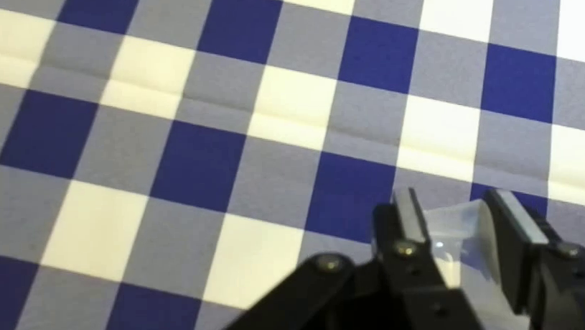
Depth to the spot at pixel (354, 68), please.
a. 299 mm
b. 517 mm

a.

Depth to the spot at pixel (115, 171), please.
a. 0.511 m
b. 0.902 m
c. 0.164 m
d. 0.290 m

d.

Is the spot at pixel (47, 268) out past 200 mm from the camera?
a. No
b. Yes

b.

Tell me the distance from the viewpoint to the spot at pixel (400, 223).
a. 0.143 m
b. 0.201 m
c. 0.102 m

a.

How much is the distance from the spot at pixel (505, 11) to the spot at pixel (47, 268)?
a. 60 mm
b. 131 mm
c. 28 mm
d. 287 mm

d.

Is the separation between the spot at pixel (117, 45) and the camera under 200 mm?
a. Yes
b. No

b.

